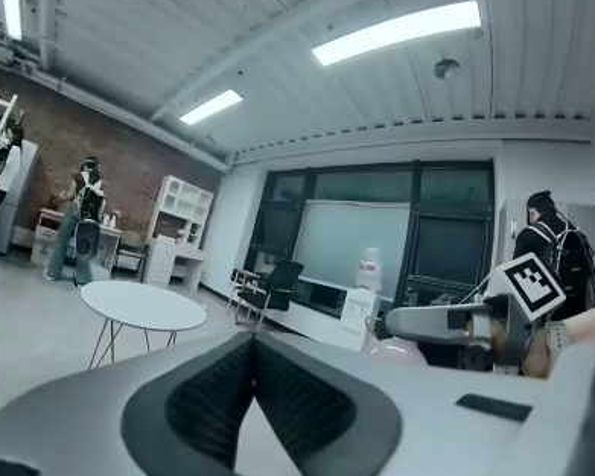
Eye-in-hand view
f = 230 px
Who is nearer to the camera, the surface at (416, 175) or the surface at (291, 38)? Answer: The surface at (291, 38).
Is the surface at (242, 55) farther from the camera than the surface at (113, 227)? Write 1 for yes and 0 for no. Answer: 0
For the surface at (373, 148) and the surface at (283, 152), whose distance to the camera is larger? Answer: The surface at (283, 152).
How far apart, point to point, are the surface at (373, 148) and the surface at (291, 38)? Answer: Roughly 1.74 m.
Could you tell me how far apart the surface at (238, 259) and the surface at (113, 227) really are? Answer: Roughly 2.22 m.
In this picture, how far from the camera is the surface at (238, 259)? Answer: Roughly 4.03 m.
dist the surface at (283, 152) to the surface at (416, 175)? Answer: Roughly 2.08 m.
